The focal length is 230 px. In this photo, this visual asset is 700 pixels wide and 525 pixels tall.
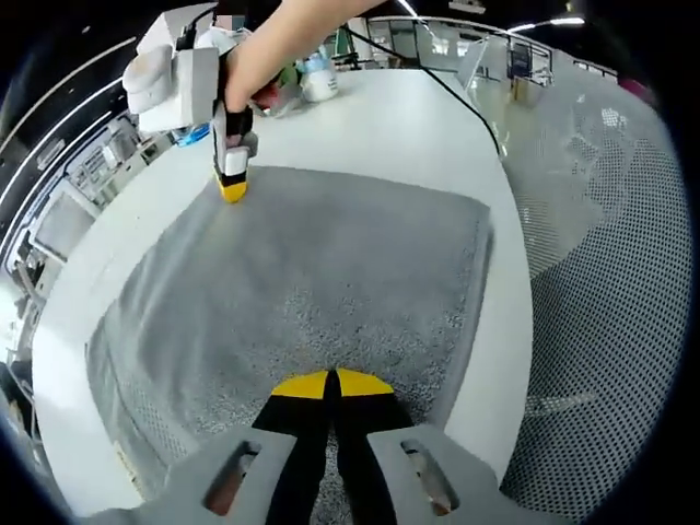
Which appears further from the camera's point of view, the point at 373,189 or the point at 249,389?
the point at 373,189

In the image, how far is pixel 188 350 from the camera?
136mm

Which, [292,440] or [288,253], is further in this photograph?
[288,253]

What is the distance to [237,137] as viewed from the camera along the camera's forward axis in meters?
0.16

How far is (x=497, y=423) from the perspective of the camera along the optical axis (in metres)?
0.08

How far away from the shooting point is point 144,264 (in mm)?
205

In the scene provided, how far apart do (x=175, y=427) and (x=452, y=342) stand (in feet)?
0.63

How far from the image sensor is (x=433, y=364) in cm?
11.2

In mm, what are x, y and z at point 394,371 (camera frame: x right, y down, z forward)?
(29, 57, 114)

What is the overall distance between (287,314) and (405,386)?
8.4cm

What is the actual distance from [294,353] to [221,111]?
0.18 meters

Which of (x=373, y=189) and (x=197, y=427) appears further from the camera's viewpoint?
(x=373, y=189)

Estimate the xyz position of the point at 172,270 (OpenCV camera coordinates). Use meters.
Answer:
(-0.168, 0.005, 0.187)

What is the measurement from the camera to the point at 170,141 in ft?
8.23

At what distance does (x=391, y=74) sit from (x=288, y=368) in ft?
4.24

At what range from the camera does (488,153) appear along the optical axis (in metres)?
0.25

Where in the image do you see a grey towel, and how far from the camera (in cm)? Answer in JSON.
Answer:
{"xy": [317, 273], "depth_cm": 16.0}

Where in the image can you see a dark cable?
(471, 105)

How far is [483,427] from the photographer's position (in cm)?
8.5

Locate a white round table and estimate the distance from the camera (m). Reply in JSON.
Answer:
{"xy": [394, 131], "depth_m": 0.311}
